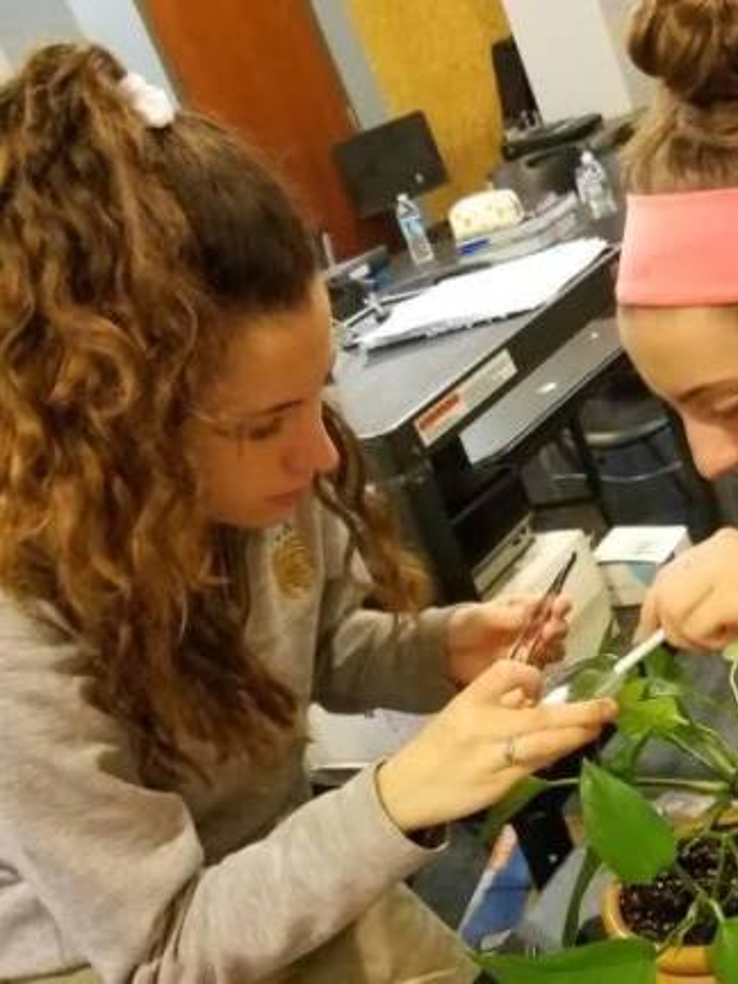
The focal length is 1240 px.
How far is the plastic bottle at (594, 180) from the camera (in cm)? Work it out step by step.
Edge pixels: (584, 149), (602, 218)
Real span ≈ 18.1 cm
Apparent span = √((602 - 584)² + (218 - 149)²) = 71 px
Depth = focal length × real span / apparent span = 1240 × 18.1 / 71 = 316.1 cm
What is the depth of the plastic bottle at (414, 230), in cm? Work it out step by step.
Edge pixels: (400, 193), (426, 265)
Real span ≈ 17.5 cm
Apparent span = √((426 - 400)² + (265 - 193)²) = 77 px
Depth = focal length × real span / apparent span = 1240 × 17.5 / 77 = 281.8 cm
